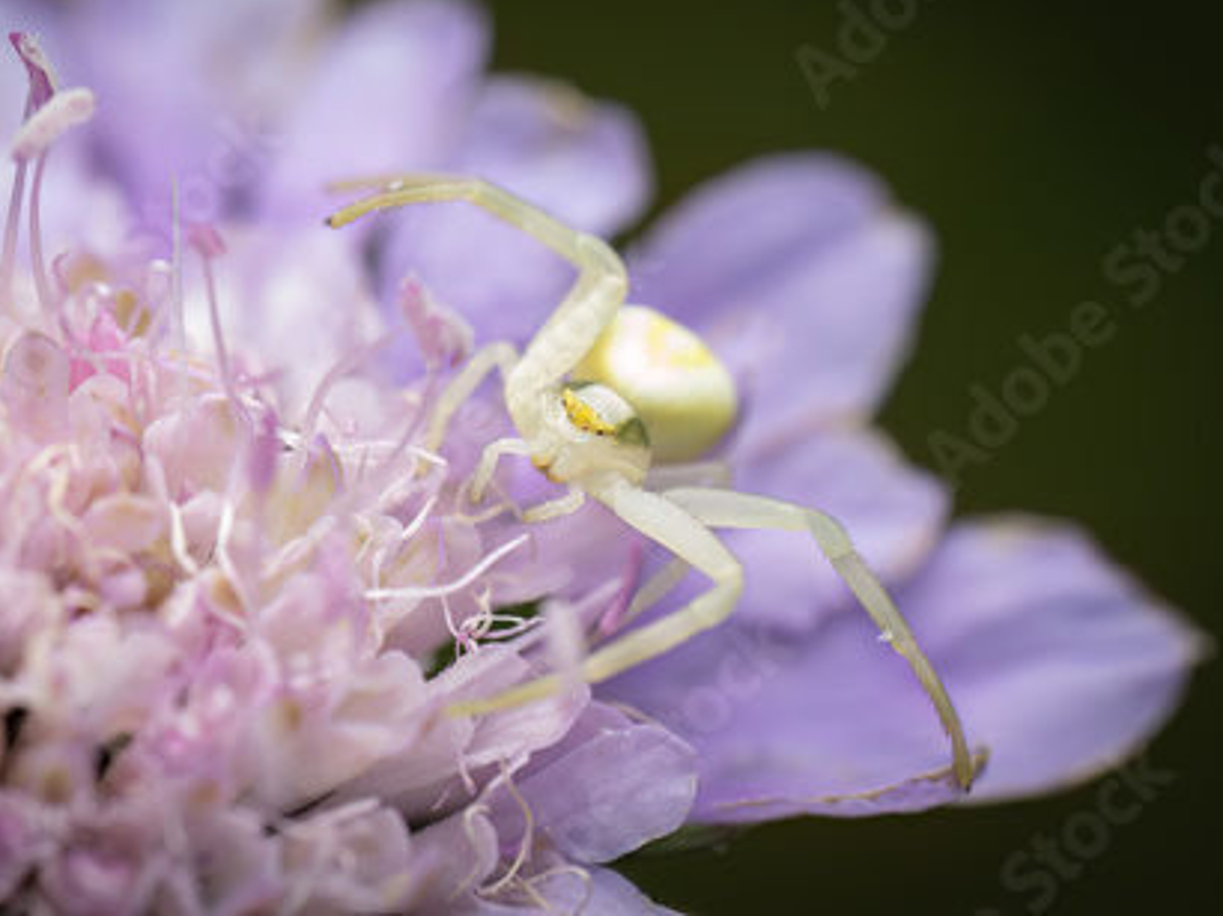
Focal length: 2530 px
[request] Need depth of the petal near (x=878, y=723) from the camera. [m] Roughly is fine. Number only.
[reply] 0.05
[request] distance from the crab spider near (x=624, y=446) to the petal near (x=878, y=723)? [m] Roughly is fine. Number only.
[reply] 0.01
[request] How much distance separates the camera from the crab spider near (x=624, y=446)? [m] Roughly is fine. Number only.
[reply] 0.05
